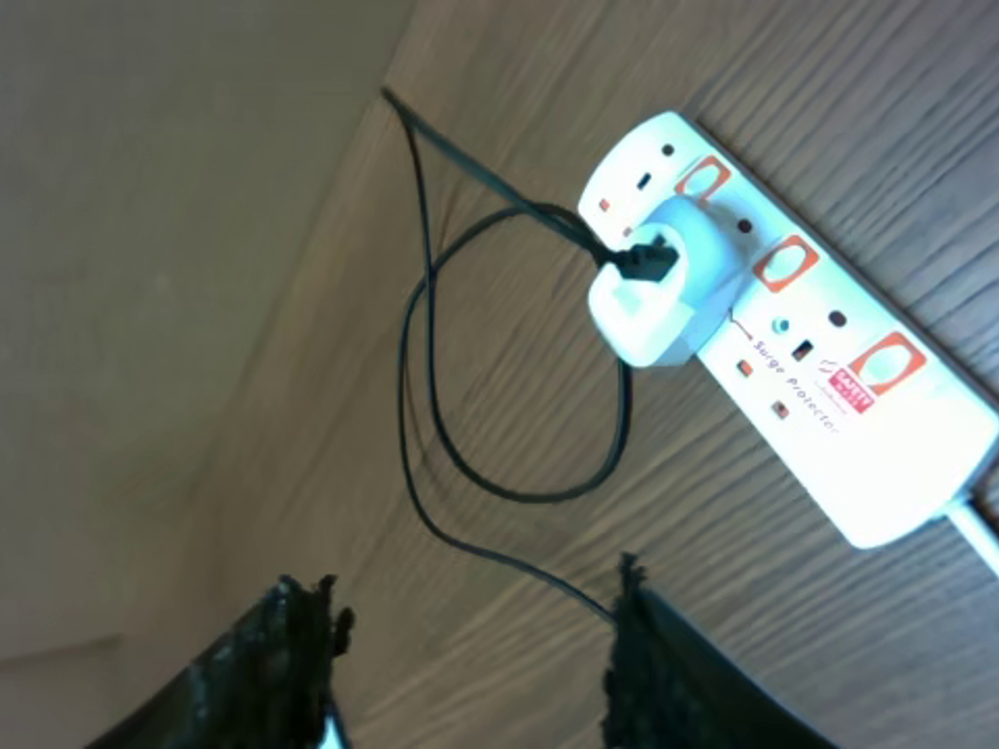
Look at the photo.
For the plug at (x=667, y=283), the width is 2.7 in.
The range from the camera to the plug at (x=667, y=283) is 10.6 in.
